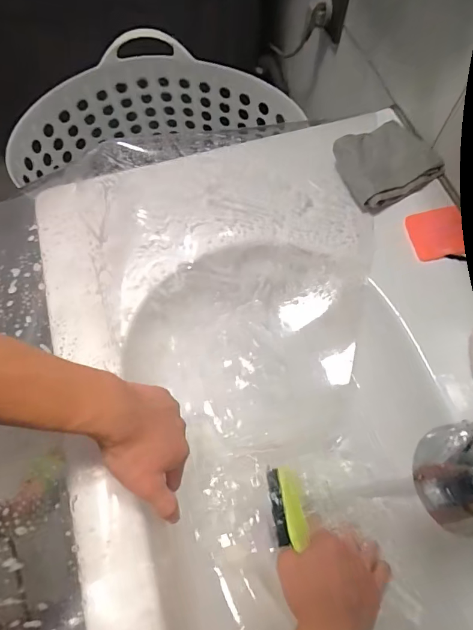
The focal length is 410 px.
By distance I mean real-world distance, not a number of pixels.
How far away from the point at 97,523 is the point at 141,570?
0.056 m

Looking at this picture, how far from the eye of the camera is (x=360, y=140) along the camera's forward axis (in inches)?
19.62

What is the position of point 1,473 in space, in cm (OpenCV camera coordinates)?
(-16.5, 11.1, 28.7)

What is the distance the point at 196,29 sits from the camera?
31.30 inches

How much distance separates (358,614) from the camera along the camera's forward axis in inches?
13.84

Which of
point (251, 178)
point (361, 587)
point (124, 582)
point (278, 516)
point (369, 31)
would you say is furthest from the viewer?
point (369, 31)

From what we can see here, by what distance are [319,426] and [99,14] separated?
0.787 m

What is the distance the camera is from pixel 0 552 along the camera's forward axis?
0.917ft

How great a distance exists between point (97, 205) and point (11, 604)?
13.25 inches

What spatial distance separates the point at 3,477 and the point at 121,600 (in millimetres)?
133

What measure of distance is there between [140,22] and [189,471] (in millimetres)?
792

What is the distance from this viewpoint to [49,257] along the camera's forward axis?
364mm

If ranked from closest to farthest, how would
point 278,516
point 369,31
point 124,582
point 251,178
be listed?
point 124,582 < point 278,516 < point 251,178 < point 369,31

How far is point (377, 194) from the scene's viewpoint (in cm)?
46.7

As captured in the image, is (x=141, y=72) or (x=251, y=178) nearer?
(x=251, y=178)

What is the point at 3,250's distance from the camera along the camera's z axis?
1.263 feet

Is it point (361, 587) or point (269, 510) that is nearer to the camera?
point (361, 587)

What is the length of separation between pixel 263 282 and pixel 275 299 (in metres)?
0.024

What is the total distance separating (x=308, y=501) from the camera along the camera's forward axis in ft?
1.476

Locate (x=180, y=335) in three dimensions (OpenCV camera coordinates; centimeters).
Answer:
(-6.6, 2.4, 48.2)

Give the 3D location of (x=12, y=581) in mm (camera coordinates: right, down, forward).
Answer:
(-156, 185, 284)

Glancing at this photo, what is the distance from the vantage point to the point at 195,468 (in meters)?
0.466

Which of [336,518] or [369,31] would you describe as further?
[369,31]
